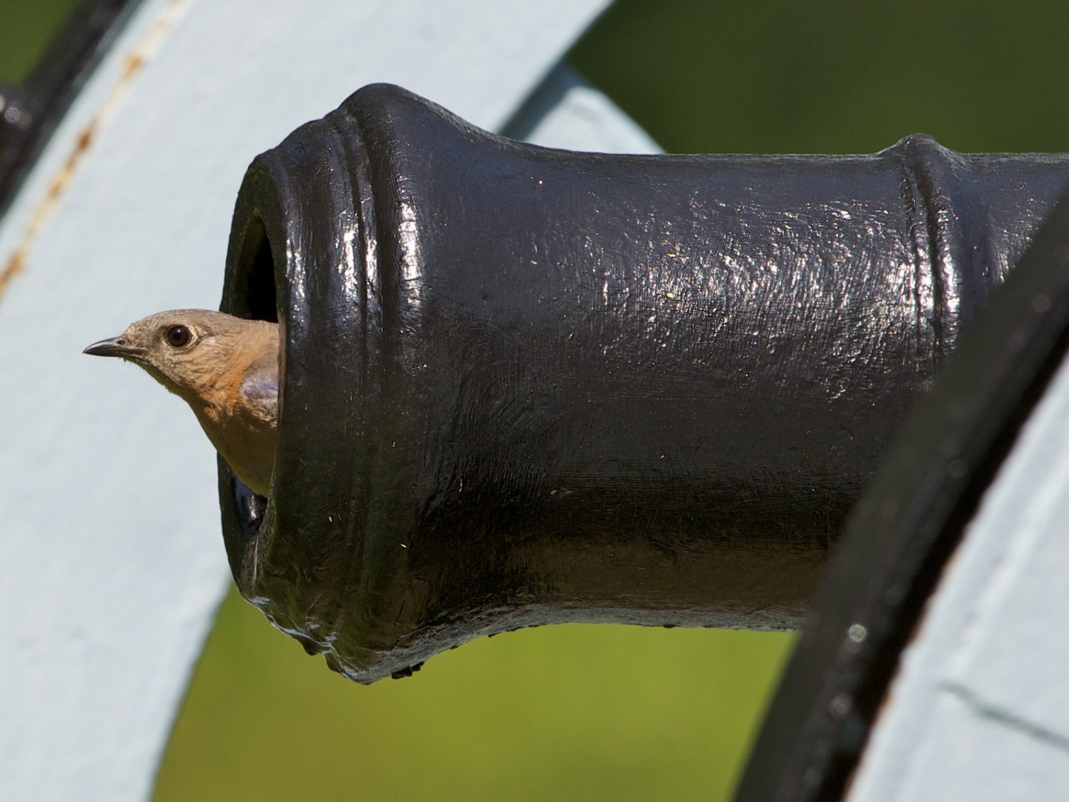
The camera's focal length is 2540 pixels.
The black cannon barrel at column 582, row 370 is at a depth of 61 cm.
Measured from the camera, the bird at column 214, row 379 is 65 cm away.
